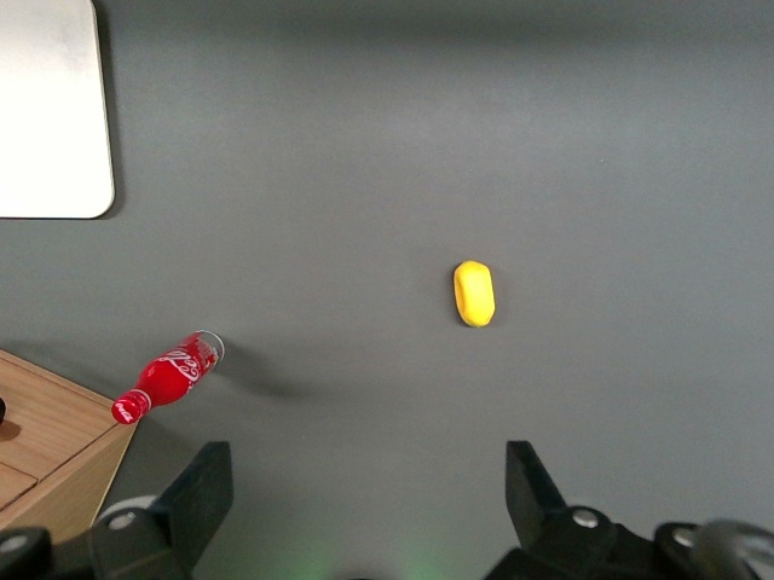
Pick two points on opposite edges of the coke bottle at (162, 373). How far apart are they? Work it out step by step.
Real size: about 5.2 cm
Edges: (151, 361), (184, 396)
Apparent size = sqrt((184 - 151)^2 + (396 - 361)^2) = 48 px
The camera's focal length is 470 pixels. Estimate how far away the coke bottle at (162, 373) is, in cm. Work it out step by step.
Depth = focal length * real size / apparent size = 470 * 5.2 / 48 = 50.9 cm
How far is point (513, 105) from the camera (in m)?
0.558
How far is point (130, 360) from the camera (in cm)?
61.7
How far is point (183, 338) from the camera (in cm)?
61.0
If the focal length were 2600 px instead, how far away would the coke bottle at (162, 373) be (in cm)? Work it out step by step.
Depth = focal length * real size / apparent size = 2600 * 5.2 / 48 = 281.7 cm
